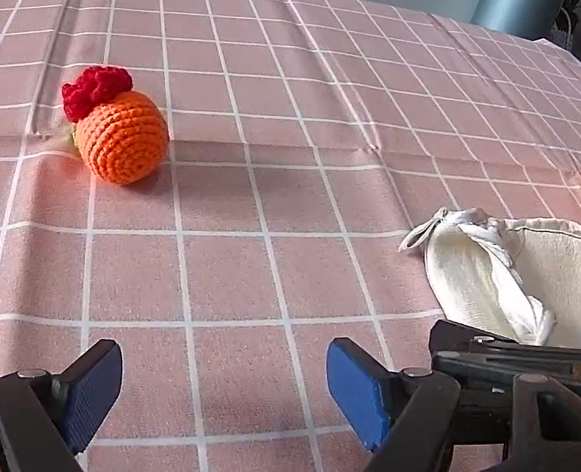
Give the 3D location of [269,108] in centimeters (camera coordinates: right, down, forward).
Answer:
(-1.2, -7.7, 31.1)

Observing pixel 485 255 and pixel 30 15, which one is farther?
pixel 30 15

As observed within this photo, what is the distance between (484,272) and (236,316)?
0.115 meters

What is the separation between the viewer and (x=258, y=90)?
1.061ft

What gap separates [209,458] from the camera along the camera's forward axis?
164mm

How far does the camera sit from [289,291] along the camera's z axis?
0.724 feet

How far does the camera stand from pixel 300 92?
33.2 centimetres

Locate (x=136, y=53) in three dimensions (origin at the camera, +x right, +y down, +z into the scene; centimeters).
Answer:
(-10.1, -12.2, 32.4)

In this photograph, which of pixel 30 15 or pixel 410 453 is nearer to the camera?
pixel 410 453

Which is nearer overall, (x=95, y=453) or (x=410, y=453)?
(x=410, y=453)

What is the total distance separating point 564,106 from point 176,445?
0.454 metres

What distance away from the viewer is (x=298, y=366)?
0.646 ft

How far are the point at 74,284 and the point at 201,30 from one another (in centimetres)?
24.4

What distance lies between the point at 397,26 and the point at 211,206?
1.038ft

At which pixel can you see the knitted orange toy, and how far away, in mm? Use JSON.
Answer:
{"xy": [122, 137], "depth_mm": 213}

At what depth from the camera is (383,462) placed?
0.235ft

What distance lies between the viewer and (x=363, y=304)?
0.225 meters

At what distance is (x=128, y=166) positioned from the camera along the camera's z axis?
22.2cm
